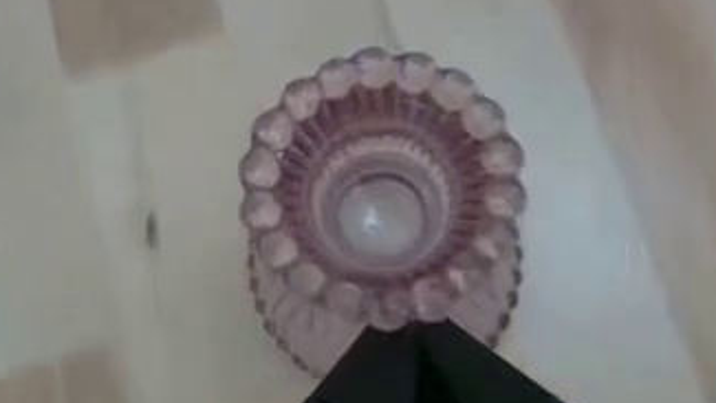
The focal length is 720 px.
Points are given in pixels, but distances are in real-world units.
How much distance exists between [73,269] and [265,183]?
0.346 ft

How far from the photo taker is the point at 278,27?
0.201 metres

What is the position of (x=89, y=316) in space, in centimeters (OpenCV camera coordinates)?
(-7.1, 3.0, 18.7)

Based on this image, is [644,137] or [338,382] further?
[644,137]

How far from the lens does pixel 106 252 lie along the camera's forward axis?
190mm

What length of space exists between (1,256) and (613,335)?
162 mm

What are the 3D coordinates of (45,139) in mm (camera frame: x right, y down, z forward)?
(-87, -17, 198)

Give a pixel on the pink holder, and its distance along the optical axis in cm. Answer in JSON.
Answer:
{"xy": [384, 212], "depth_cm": 10.8}

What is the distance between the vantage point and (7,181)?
0.196 metres

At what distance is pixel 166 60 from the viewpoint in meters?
0.201

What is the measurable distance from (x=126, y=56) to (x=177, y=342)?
0.082 metres

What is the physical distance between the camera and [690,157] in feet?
0.617

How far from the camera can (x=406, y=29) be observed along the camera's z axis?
0.199 meters

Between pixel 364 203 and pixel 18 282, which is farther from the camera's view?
pixel 18 282

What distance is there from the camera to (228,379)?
18.2 centimetres

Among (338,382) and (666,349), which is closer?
(338,382)

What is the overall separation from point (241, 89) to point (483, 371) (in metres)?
0.136

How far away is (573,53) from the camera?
19.5 cm
